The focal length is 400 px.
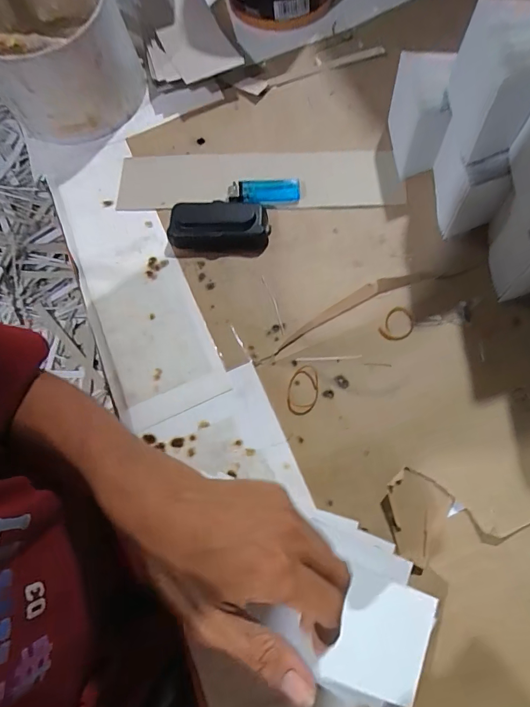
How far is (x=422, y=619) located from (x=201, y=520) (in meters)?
0.20

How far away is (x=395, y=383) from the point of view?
380 millimetres

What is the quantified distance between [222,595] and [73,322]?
121.6 centimetres

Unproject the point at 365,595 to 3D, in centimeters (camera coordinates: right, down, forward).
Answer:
(7.6, 18.4, 29.1)

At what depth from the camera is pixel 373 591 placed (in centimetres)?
29.3

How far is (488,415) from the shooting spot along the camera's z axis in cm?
36.0

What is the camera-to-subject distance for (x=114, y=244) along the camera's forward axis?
46.5 cm

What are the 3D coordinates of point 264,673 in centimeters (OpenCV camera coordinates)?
(0.0, 16.7, 20.2)

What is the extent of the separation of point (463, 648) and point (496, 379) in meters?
0.23

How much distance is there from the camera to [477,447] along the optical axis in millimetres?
351

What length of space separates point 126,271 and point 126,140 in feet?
0.61

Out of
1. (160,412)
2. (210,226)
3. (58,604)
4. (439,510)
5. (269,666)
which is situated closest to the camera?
(269,666)

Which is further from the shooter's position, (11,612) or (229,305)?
(229,305)

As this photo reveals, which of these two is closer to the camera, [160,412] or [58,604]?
[58,604]

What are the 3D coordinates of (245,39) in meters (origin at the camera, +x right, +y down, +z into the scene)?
(-0.025, -0.426, 0.565)

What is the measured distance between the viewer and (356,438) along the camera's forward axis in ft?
1.19

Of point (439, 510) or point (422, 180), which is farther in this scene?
point (422, 180)

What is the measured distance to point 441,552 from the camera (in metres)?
0.32

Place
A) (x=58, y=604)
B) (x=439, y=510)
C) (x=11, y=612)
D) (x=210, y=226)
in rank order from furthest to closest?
(x=210, y=226) > (x=439, y=510) > (x=58, y=604) > (x=11, y=612)

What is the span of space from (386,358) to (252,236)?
0.629 feet

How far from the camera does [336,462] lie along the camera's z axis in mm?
359

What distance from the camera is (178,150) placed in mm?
503

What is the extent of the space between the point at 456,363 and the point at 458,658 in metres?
0.25
